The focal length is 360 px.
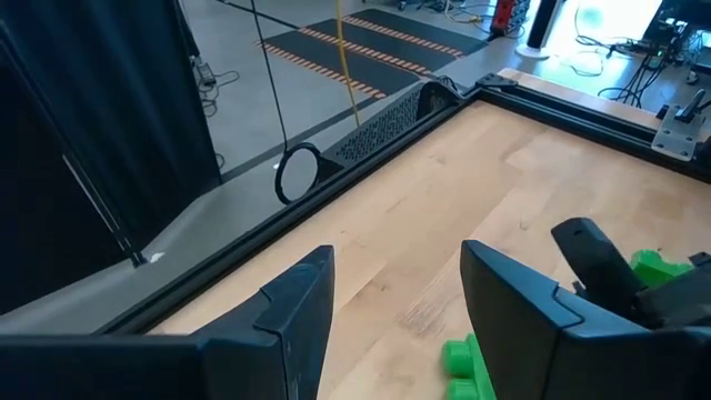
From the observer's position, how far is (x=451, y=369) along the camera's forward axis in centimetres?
30.6

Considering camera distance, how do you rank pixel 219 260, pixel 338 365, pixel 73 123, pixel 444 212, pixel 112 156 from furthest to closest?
pixel 112 156, pixel 73 123, pixel 444 212, pixel 219 260, pixel 338 365

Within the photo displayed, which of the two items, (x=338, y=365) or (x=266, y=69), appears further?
(x=266, y=69)

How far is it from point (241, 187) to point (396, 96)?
1.351m

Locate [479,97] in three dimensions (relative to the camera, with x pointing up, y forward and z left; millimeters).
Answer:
(200, 672, -226)

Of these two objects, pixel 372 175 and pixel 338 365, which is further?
pixel 372 175

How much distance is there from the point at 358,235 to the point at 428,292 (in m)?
0.105

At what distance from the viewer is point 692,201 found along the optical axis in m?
0.477

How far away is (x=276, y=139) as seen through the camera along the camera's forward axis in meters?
2.110

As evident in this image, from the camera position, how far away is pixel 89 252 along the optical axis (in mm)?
1249

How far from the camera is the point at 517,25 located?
3490 mm

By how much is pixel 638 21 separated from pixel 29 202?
4505 mm

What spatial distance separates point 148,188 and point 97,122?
320mm

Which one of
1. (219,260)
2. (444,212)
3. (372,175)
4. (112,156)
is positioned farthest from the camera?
(112,156)

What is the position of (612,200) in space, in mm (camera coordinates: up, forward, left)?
(5, 476, -339)

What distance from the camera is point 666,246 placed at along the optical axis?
0.420 metres

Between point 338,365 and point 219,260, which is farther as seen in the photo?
point 219,260

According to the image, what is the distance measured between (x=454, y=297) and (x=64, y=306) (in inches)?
57.09

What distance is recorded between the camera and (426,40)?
3.388 metres

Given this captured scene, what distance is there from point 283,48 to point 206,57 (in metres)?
0.657

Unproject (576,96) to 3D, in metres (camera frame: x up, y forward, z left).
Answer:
(0.208, 0.688, -0.419)

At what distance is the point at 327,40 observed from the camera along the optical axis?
130.82 inches

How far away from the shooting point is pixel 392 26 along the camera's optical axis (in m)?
3.701
